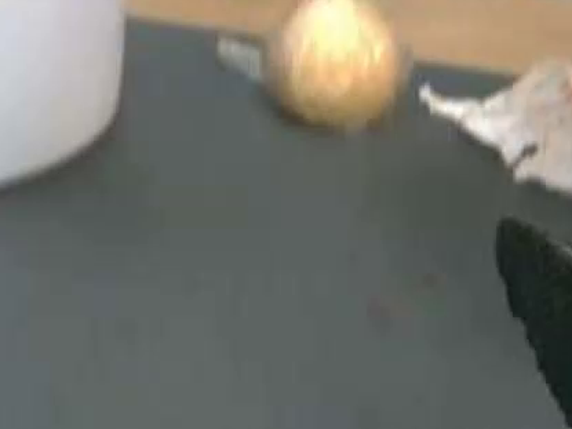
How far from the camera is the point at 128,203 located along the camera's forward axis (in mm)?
341

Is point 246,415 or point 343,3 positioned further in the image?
point 343,3

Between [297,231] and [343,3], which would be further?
[343,3]

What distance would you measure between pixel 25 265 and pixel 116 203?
0.061 meters

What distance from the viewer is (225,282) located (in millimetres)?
294

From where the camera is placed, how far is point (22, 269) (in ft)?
0.951

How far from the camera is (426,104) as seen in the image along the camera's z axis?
455 millimetres

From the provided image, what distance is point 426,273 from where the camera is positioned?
309 millimetres

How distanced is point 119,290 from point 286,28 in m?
0.191

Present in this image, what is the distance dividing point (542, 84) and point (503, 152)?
5.1 cm

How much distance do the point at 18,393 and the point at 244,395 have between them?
0.271ft

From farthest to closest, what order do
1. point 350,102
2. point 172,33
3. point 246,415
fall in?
point 172,33 → point 350,102 → point 246,415

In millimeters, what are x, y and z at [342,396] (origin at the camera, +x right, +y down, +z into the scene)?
(19, 49, 247)

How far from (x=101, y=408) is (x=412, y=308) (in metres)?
0.133

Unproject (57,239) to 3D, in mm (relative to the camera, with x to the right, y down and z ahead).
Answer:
(-110, 9, 309)

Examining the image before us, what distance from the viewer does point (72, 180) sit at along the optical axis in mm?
355

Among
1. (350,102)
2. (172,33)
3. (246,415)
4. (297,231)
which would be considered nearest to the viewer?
(246,415)

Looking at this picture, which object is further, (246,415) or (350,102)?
(350,102)

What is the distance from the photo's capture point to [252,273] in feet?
0.987

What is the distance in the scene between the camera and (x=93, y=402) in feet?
0.764

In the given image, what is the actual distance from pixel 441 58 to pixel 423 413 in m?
0.335

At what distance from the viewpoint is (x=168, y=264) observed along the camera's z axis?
0.990ft

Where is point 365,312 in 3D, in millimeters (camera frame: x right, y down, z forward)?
(32, 30, 284)
